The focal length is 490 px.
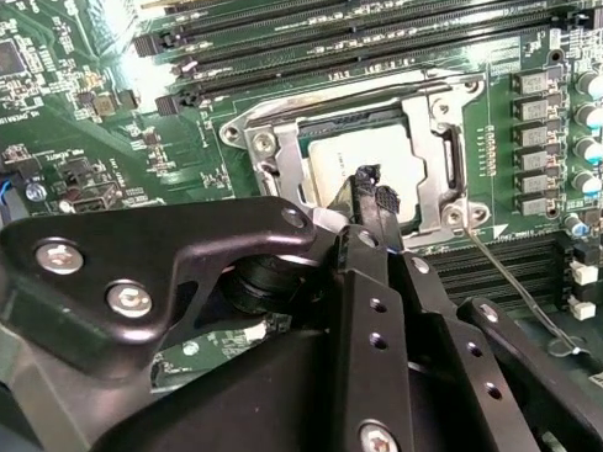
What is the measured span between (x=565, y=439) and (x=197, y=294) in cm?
7.9

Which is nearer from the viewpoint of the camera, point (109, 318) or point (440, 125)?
point (109, 318)

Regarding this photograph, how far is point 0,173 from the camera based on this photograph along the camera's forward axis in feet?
0.634

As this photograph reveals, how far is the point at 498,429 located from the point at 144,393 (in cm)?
5.4

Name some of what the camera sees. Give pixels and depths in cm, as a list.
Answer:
- thin metal lever rod (511,278): 21.8 cm

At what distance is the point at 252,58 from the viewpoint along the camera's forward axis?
179 mm

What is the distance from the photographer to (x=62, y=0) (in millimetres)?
175

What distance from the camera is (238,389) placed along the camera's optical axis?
2.74 inches

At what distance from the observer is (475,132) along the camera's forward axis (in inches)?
7.52

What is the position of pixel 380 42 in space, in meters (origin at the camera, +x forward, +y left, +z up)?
(0.176, -0.029, 0.067)

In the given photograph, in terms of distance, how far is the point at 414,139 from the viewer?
0.186 metres

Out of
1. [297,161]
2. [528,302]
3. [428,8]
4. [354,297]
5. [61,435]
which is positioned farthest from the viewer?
[528,302]

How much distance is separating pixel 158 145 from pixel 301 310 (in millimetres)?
114

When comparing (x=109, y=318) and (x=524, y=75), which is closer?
(x=109, y=318)

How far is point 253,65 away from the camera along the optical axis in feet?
0.592

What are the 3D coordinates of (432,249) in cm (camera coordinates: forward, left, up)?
(21.7, -5.9, -1.1)

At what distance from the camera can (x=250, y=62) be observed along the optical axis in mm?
180

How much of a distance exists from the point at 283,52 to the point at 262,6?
0.017 m
